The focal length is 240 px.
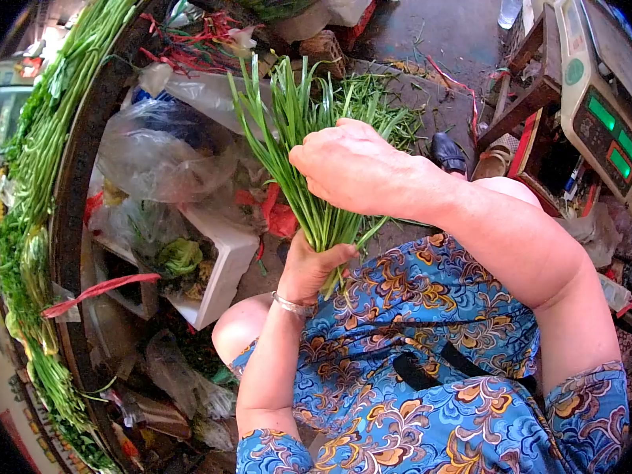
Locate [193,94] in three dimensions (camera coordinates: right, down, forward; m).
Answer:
(-0.250, -0.288, 0.384)

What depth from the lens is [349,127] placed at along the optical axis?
0.200 metres

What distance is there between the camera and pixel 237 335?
13.92 inches

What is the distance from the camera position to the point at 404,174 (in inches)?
6.79

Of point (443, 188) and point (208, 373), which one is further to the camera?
point (208, 373)

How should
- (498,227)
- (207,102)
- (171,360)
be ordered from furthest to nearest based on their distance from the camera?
1. (171,360)
2. (207,102)
3. (498,227)

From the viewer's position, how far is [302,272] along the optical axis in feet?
0.944

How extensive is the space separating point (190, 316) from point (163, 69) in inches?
31.00

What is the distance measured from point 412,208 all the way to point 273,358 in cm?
25.5

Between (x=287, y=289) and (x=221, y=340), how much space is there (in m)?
0.176

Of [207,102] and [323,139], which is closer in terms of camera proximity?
[323,139]

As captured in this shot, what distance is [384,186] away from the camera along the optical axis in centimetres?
17.5

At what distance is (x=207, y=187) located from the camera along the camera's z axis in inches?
25.53

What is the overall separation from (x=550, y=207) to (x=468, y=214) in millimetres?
389

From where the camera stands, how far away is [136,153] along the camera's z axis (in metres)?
0.507

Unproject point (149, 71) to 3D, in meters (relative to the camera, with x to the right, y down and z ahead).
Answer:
(-0.282, -0.276, 0.261)

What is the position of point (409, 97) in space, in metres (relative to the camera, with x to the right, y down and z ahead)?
(0.277, -0.422, 0.605)

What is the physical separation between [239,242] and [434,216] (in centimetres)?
63.8

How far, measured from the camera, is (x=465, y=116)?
0.556 metres

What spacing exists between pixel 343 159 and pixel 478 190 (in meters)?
0.117

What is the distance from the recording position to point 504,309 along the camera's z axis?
0.707ft

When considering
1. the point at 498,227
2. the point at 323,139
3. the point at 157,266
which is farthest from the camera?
the point at 157,266

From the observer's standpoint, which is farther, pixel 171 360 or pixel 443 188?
pixel 171 360
